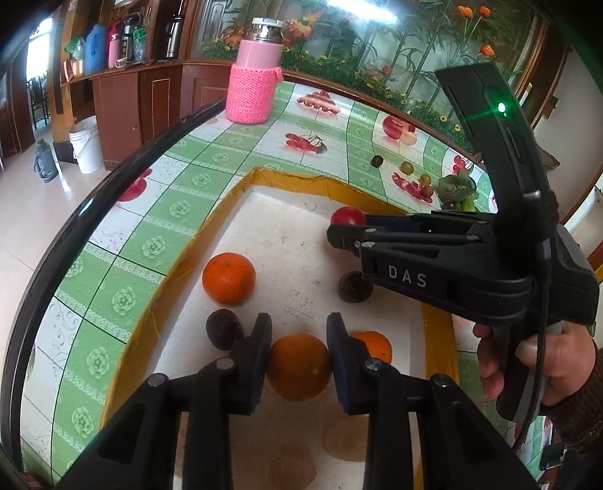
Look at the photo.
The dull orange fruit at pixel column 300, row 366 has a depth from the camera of 9.2 cm.
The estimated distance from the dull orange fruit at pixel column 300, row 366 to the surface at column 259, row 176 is 17.3 cm.
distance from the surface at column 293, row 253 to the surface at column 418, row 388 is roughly 14.5 cm
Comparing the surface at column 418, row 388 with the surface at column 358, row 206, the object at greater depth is the surface at column 358, row 206.
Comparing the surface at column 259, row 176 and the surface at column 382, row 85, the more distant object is the surface at column 382, row 85.
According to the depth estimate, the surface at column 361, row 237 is 14.6 cm from the camera.
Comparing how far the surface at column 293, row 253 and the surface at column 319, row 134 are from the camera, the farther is the surface at column 319, row 134.
